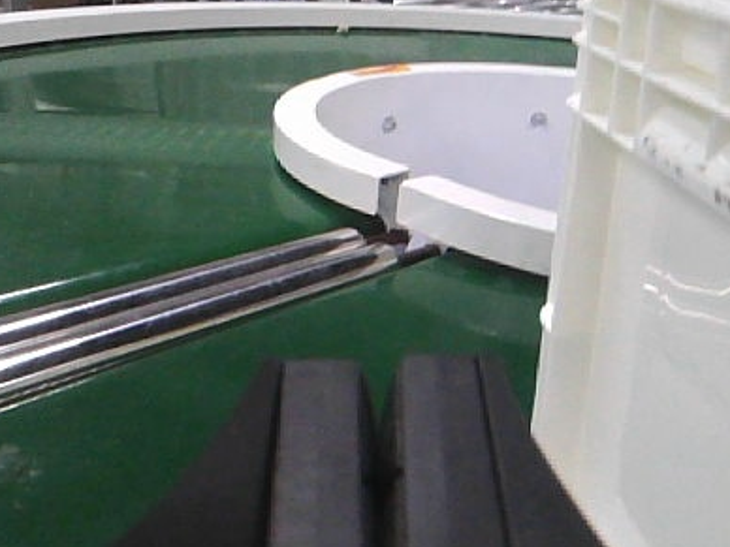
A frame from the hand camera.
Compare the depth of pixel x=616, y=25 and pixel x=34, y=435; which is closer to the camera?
pixel x=616, y=25
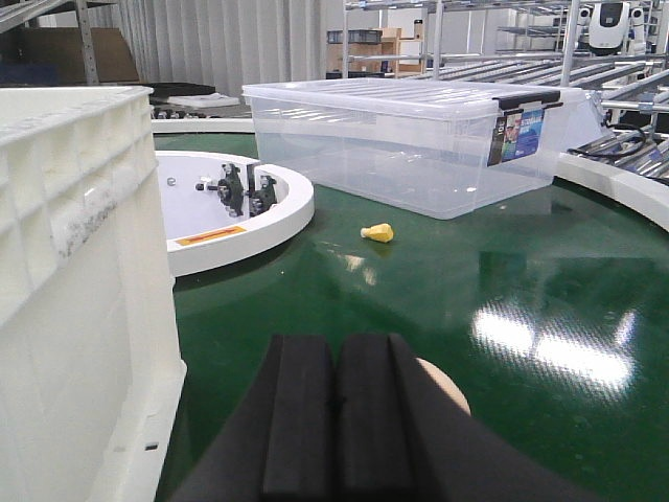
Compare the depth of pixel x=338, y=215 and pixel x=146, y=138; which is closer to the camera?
pixel x=146, y=138
